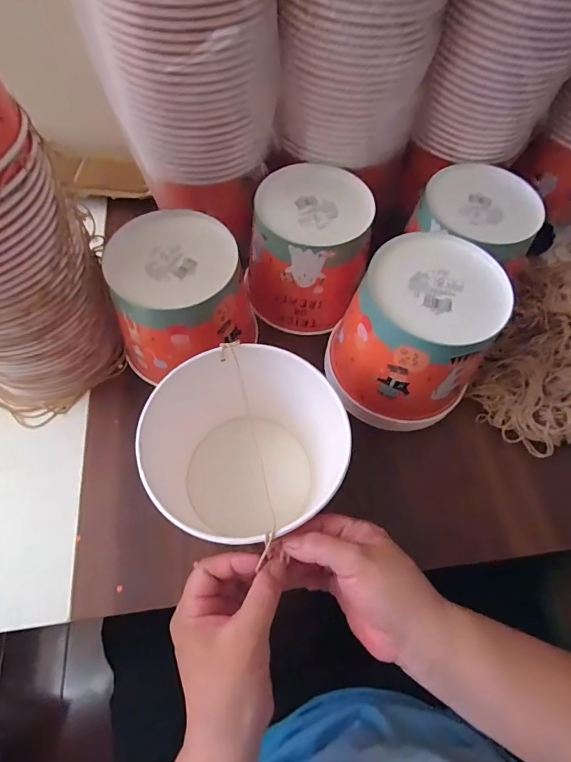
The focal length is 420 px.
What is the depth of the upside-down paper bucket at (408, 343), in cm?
42.9
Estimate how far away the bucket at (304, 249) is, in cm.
50.5
